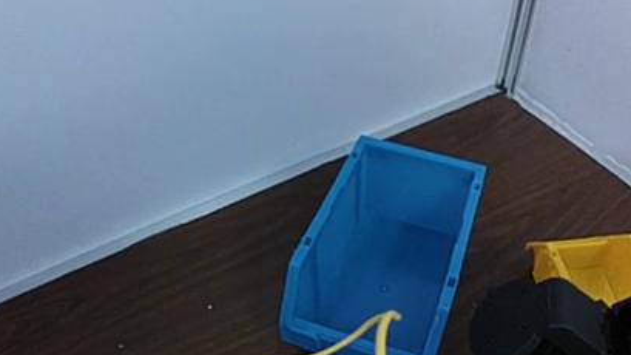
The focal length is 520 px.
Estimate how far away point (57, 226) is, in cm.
55.2
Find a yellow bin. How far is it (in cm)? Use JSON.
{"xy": [610, 267], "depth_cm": 59.0}
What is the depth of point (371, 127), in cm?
81.0
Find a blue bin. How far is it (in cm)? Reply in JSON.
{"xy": [383, 247], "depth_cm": 62.7}
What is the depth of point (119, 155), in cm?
55.9
